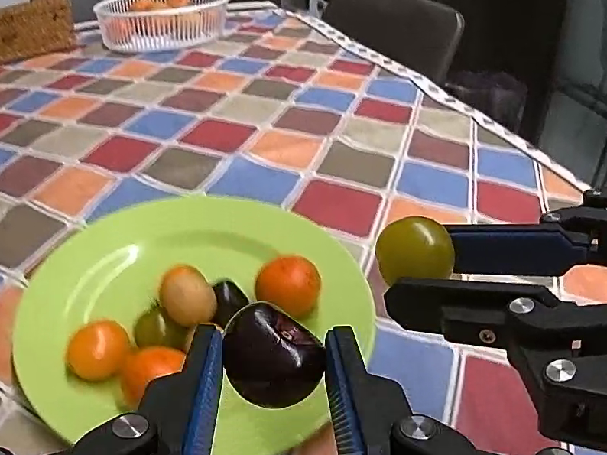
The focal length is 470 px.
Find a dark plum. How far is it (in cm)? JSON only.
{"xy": [271, 357], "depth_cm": 12.0}
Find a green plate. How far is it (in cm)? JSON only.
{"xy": [106, 271], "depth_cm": 30.7}
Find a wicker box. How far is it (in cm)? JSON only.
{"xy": [12, 33], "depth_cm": 73.8}
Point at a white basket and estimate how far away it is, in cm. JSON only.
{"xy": [199, 23], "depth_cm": 79.2}
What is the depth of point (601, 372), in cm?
8.2
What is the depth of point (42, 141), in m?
0.489
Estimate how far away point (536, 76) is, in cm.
133.7
